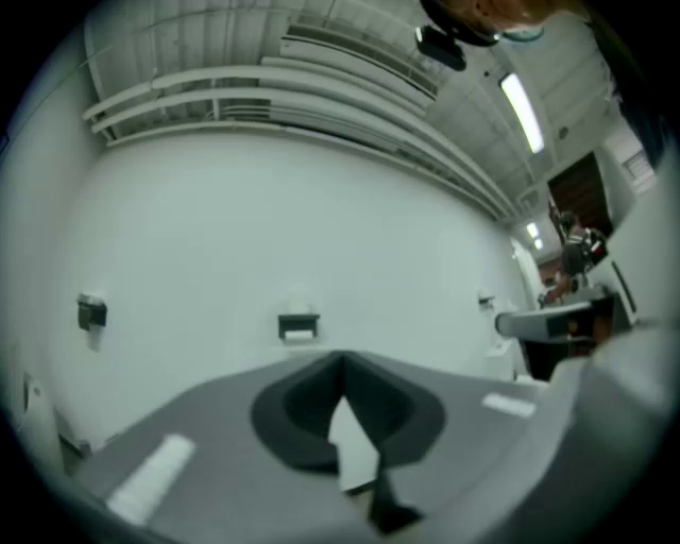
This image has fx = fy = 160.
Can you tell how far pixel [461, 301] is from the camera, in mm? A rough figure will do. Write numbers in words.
one thousand one hundred eighty-three millimetres
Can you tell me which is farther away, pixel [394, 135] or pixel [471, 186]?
pixel [471, 186]
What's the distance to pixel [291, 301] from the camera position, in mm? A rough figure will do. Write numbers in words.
six hundred seventeen millimetres
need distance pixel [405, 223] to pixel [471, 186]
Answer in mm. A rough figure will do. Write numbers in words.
one thousand nine hundred fifty-seven millimetres
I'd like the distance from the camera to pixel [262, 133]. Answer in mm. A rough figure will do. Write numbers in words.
one thousand twenty-one millimetres
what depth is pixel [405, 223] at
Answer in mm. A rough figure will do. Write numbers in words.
one thousand two hundred two millimetres
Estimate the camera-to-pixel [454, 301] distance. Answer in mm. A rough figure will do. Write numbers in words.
one thousand one hundred thirty-five millimetres
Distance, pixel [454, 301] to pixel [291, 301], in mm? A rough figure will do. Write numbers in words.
one thousand two hundred thirty-one millimetres
